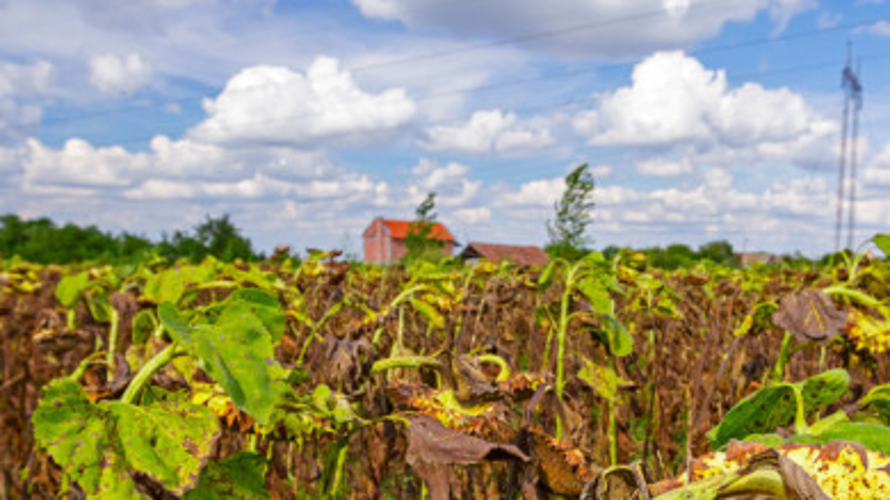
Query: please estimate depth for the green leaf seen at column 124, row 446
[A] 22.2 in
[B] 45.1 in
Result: [B]
